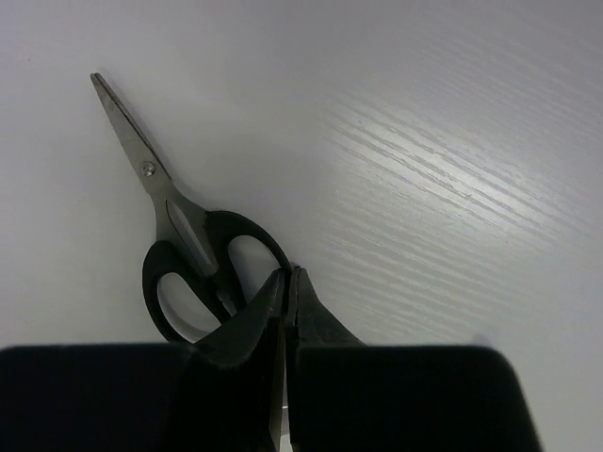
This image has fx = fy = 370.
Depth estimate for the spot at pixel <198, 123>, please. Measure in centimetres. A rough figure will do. About 14 cm from the camera.
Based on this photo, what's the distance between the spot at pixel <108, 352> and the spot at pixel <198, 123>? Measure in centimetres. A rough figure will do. Around 12 cm.
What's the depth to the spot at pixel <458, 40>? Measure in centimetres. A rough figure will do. Somewhere near 13 cm.
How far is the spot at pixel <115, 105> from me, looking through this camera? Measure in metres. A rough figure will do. It's roughly 0.14 m from the lens.
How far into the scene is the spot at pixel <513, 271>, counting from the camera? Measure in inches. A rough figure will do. Roughly 6 in.
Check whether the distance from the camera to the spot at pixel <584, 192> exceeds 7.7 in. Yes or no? no
